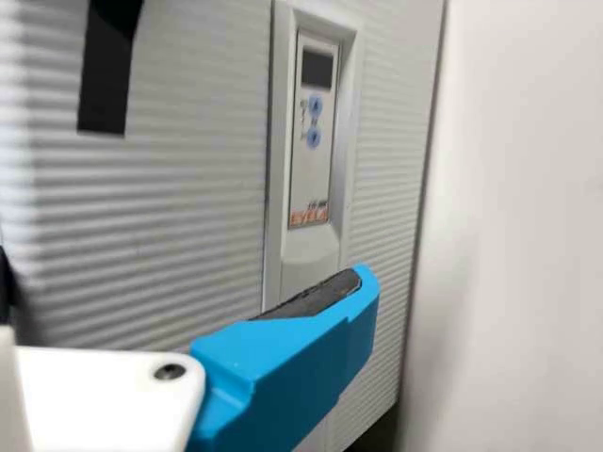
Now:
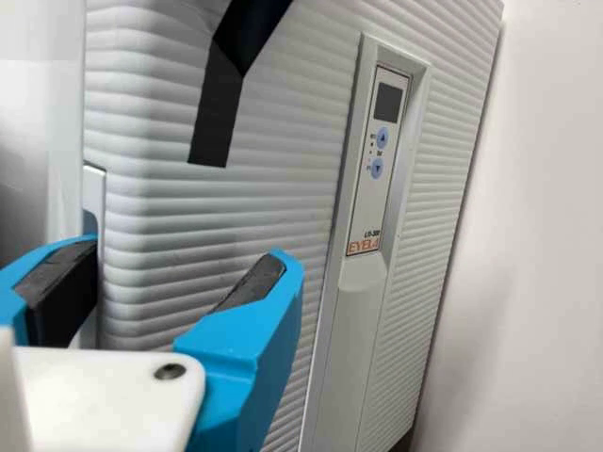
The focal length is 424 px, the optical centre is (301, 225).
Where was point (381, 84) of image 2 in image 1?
[305, 49]
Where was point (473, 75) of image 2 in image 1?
[416, 39]
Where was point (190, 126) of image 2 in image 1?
[75, 94]
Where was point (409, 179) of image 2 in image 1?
[353, 148]
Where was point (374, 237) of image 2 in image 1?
[320, 208]
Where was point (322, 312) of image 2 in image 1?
[266, 285]
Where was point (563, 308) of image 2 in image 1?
[531, 270]
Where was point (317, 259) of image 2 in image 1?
[252, 231]
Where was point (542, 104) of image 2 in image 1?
[492, 60]
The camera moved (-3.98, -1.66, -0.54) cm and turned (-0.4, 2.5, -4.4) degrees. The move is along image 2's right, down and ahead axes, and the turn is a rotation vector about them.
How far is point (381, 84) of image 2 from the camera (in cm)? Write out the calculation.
In image 1: (305, 49)
Lens distortion: small
With the camera's turn undone = (305, 49) rotated by (0.4, -2.5, 4.4) degrees = (300, 46)
Shift in x = 300 - 381 = -81 px
Pixels from centre = 300 - 301 = -1 px
Depth = (focal length · move right - pixels from centre · move ahead) / shift = (424 · (-3.98) - (-1) · (-0.54)) / (-81) = (-1687.52 - 0.54) / (-81) = -1688.06 / (-81) = 20.8 cm
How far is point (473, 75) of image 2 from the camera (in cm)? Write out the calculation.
In image 1: (416, 39)
Lens distortion: small
With the camera's turn undone = (416, 39) rotated by (0.4, -2.5, 4.4) degrees = (411, 46)
Shift in x = 411 - 473 = -62 px
Pixels from centre = 411 - 301 = 110 px
Depth = (focal length · move right - pixels from centre · move ahead) / shift = (424 · (-3.98) - 110 · (-0.54)) / (-62) = (-1687.52 - (-59.4)) / (-62) = -1628.12 / (-62) = 26.3 cm
